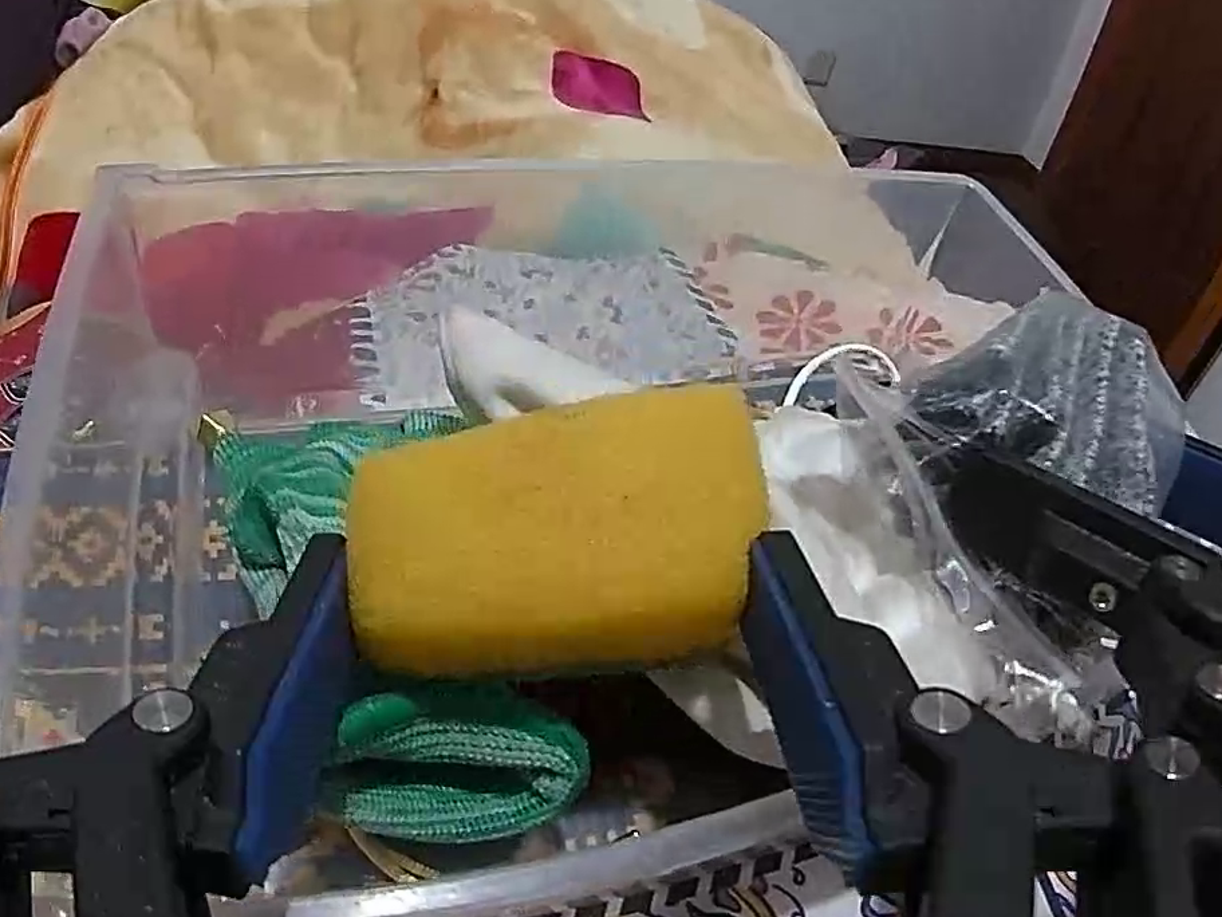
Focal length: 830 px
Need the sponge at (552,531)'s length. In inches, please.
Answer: 2.3 inches
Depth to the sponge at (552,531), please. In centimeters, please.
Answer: 10.9 centimeters
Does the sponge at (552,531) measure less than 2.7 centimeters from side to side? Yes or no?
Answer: No
